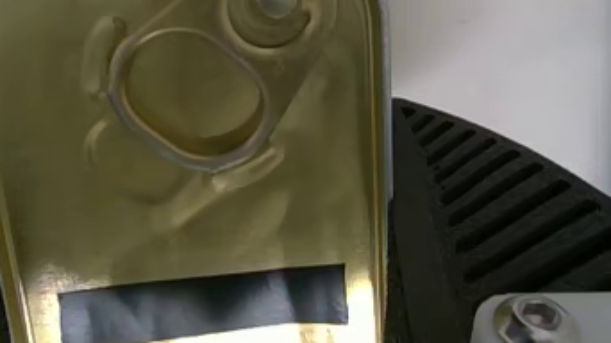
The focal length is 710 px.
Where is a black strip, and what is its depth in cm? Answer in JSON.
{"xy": [122, 315], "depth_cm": 9.3}
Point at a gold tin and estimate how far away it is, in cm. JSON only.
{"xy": [174, 59], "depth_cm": 8.8}
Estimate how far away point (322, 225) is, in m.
0.093
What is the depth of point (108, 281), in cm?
9.2
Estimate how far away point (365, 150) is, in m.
0.092
